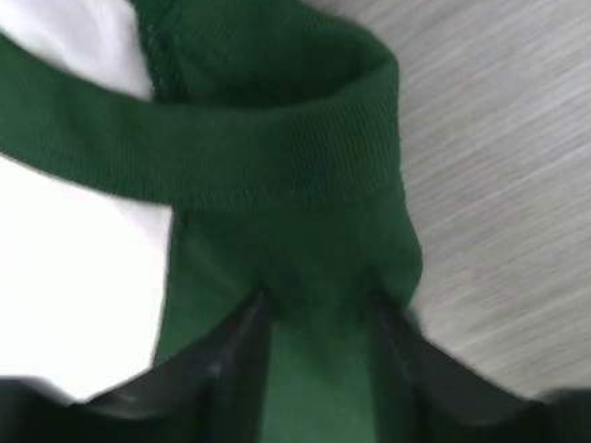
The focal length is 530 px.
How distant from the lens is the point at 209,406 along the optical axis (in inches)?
3.12

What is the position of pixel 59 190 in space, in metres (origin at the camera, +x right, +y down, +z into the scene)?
(-0.063, -0.008, 0.146)

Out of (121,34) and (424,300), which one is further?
(424,300)

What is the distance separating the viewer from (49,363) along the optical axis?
0.561ft

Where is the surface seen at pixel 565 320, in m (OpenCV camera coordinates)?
(0.078, 0.028, 0.148)

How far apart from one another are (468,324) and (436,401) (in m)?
0.086

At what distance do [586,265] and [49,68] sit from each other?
5.75 inches

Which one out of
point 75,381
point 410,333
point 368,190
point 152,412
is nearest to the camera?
point 152,412

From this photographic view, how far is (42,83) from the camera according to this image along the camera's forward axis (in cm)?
13.2

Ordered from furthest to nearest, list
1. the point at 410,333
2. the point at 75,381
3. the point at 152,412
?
1. the point at 75,381
2. the point at 410,333
3. the point at 152,412

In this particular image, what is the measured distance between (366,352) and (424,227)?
43mm

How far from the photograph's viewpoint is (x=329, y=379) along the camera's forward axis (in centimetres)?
16.2

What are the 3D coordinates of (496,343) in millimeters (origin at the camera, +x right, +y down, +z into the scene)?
(60, 36, 153)

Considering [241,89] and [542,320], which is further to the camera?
[542,320]

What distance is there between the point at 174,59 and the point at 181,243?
49mm

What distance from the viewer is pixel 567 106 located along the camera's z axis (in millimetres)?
124

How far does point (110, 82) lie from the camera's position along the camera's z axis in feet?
0.430

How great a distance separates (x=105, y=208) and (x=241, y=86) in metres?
0.052

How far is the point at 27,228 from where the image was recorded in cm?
15.2

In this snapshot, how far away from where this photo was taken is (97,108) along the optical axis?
133 mm

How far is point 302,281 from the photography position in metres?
0.145

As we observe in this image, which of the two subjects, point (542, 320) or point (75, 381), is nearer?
point (542, 320)
